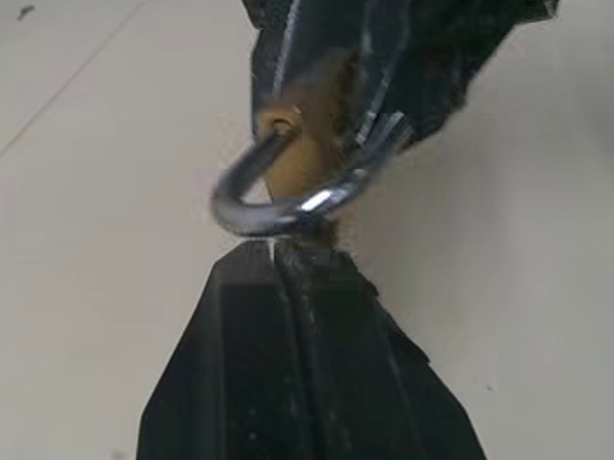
depth reading for the point at (x=297, y=262) (metres): 0.081
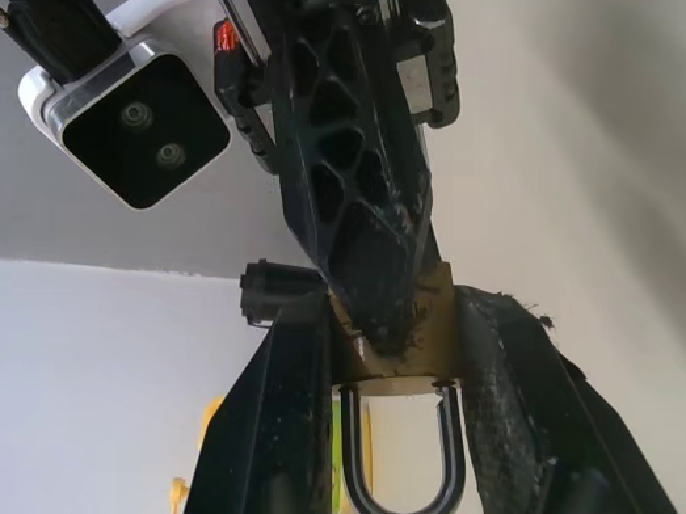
depth reading for the point at (x=534, y=484) (metres): 0.060
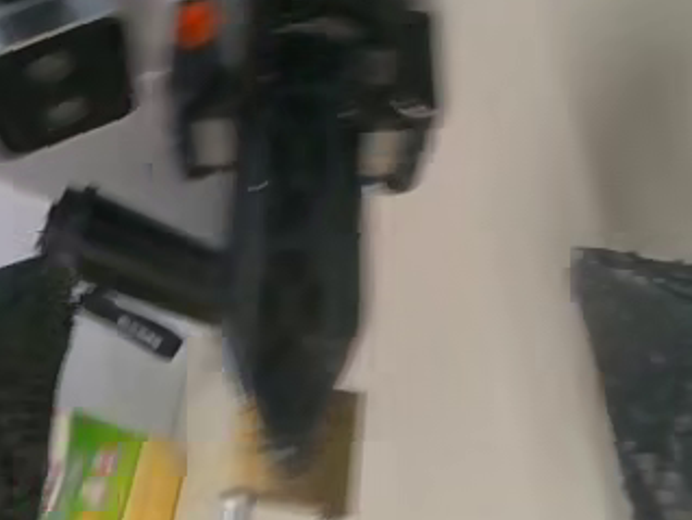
depth reading for the point at (x=209, y=3) (metres): 0.177
